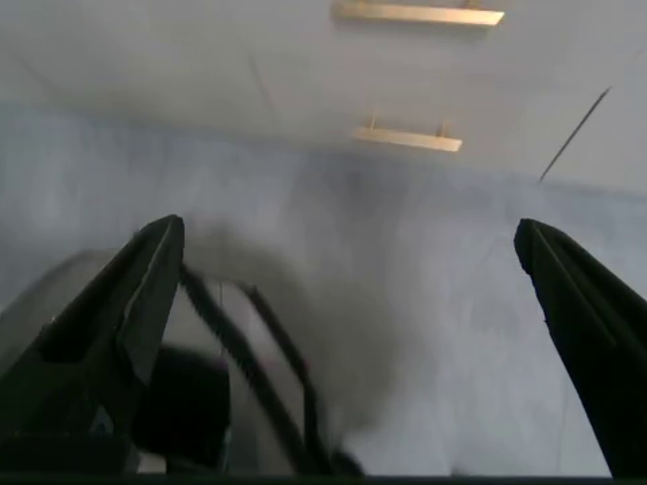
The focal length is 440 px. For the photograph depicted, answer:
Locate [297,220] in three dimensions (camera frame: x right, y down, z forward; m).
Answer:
(-0.046, -0.039, 0.782)

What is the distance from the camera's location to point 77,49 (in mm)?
590

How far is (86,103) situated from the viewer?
74.1 centimetres

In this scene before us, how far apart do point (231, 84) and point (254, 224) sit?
0.270m

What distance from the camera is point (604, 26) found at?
36.9 centimetres

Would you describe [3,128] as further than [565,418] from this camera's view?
Yes

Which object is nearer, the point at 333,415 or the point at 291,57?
the point at 291,57

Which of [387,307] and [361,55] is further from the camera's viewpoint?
[387,307]

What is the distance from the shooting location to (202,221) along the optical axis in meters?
0.804

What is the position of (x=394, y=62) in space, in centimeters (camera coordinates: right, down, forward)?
(7.6, -19.4, 47.2)

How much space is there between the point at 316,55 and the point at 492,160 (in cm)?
29.2

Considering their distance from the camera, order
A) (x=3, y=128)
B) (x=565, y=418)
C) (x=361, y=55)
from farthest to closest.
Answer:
(x=3, y=128), (x=565, y=418), (x=361, y=55)

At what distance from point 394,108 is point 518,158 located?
7.48 inches

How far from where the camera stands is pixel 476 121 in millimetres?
540

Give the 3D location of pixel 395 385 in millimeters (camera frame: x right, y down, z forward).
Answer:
(116, 230, 705)

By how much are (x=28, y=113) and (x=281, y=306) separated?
0.694 m

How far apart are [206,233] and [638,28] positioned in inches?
26.05

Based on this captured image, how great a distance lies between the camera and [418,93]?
51.3cm

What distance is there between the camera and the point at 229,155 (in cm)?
83.4

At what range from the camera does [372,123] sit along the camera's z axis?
593mm

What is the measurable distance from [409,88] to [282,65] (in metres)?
0.152

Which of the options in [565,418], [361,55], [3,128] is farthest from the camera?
[3,128]

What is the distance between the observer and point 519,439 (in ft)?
2.169
